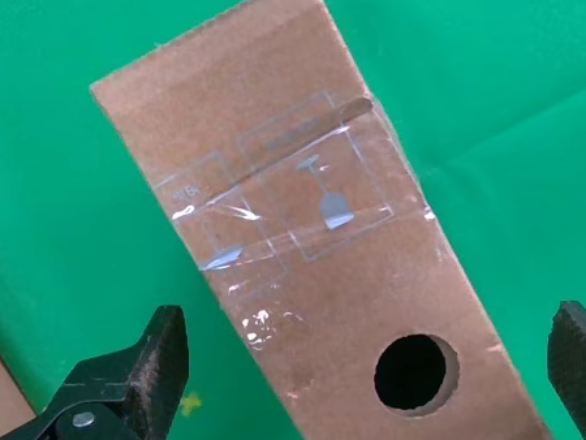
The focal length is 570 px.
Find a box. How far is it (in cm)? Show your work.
Pixel: (242, 110)
Edges: (254, 355), (449, 248)
Apparent size = sqrt((449 - 254)^2 + (355 - 248)^2) = 222 px
Physical size: about 5.3 cm
Distance from the camera = focal length * physical size / apparent size = 570 * 5.3 / 222 = 13.6 cm
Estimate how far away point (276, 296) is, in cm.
13.3
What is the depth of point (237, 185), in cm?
12.9
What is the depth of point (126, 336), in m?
0.364
